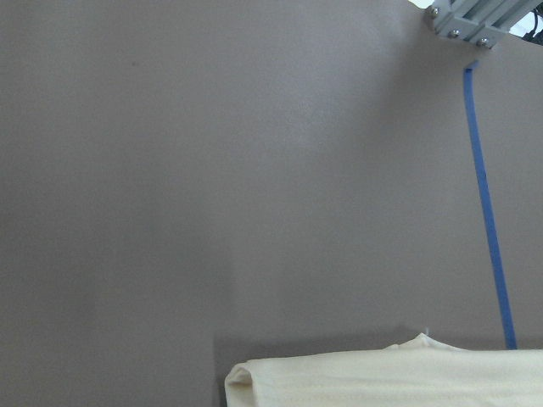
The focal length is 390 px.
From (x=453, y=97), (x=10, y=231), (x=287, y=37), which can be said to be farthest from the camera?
(x=453, y=97)

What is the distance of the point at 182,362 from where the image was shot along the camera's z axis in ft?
0.71

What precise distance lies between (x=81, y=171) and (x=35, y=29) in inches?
3.98

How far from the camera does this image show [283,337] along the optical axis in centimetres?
23.9

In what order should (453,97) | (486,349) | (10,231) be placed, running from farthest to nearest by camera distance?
(453,97), (486,349), (10,231)

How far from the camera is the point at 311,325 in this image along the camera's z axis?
0.25 meters

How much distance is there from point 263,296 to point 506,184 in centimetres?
23.6

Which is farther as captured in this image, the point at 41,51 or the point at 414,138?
the point at 414,138

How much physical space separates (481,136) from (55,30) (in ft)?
1.10

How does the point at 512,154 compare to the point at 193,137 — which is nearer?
the point at 193,137

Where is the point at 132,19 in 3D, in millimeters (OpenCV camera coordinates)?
(-96, -128, 272)

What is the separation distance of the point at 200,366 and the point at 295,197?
0.12 m

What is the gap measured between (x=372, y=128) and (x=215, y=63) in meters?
0.13

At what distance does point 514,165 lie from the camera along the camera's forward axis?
1.127 ft

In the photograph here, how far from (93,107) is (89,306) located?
12.1cm

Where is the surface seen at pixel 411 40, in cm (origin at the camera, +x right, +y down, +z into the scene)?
(12.4, -14.7, 35.0)

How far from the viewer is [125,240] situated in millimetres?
228

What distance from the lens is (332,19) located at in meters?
0.33

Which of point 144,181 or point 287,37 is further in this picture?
point 287,37

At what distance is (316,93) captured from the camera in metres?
0.30

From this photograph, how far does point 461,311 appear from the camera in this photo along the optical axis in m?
0.28

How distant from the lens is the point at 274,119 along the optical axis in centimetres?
28.3

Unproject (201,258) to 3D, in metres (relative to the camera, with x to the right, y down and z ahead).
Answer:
(-0.043, 0.032, 0.238)
